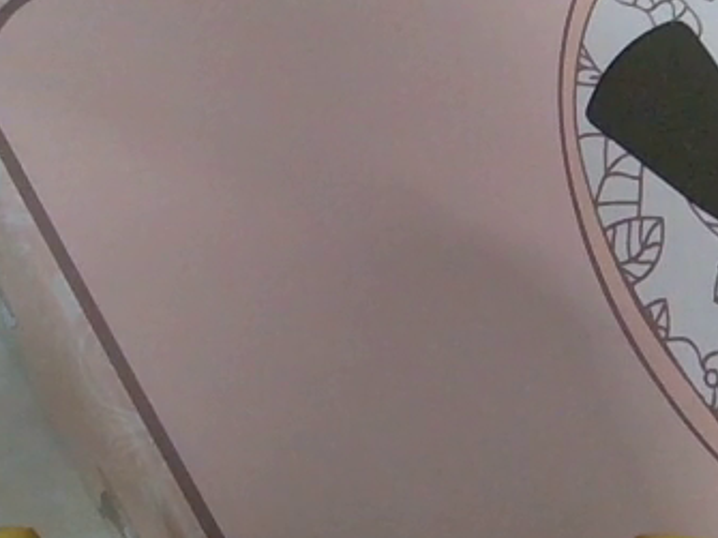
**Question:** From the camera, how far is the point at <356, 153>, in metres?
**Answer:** 0.103 m.

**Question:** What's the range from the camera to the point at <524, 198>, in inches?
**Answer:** Roughly 4.3 in.

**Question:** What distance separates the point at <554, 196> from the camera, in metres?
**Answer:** It's about 0.111 m away.

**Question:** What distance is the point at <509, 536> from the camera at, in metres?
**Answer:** I'd estimate 0.094 m.

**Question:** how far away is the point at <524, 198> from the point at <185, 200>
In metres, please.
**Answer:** That's roughly 0.044 m.

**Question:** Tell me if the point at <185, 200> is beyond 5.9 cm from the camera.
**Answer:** Yes

